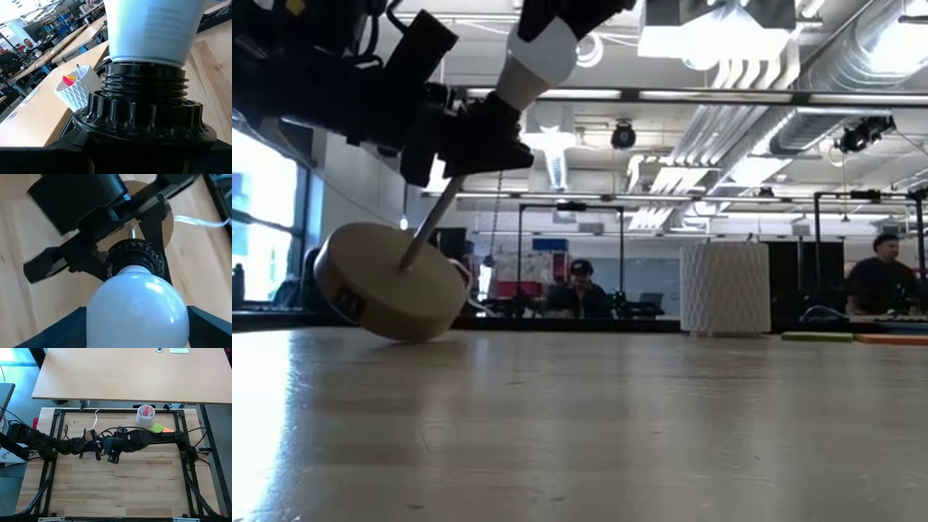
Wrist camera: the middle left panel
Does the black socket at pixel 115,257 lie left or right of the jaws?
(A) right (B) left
B

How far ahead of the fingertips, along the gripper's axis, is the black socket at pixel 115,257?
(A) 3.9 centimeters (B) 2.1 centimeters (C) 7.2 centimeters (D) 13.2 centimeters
C

